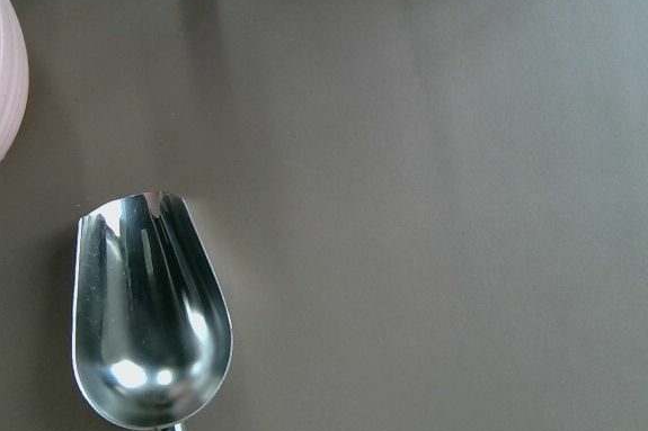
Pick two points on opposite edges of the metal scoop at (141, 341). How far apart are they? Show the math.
Physical size: about 9.8 cm
Edge pixels: (72, 341), (232, 341)
Size in pixels = 232 - 72 = 160 px
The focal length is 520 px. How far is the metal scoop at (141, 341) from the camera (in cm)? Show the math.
Distance from the camera = focal length * physical size / size in pixels = 520 * 9.8 / 160 = 31.9 cm
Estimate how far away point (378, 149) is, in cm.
35.7
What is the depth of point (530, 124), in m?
0.357
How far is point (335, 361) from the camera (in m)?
0.351
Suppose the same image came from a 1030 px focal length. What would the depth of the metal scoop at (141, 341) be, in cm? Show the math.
Distance from the camera = focal length * physical size / size in pixels = 1030 * 9.8 / 160 = 63.1 cm
